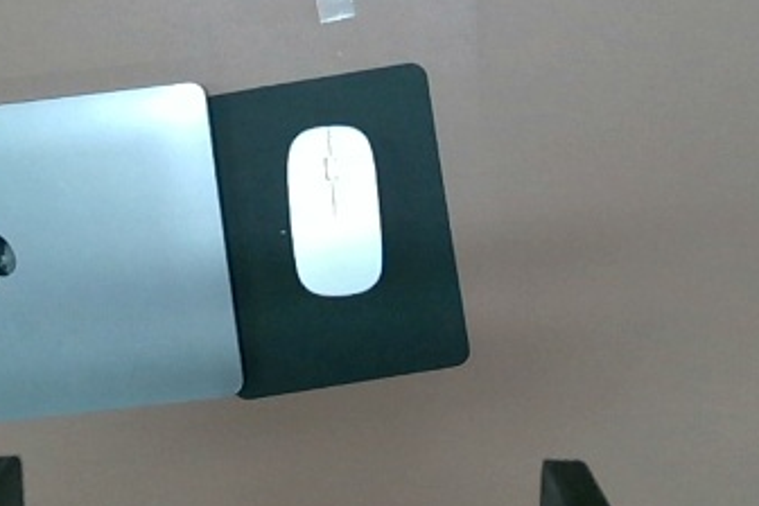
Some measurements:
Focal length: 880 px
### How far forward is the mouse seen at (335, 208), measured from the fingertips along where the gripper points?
41.9 cm.

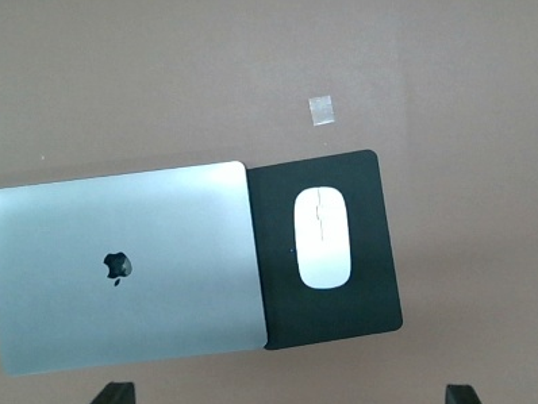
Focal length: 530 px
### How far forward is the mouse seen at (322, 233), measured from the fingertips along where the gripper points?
42.0 cm.

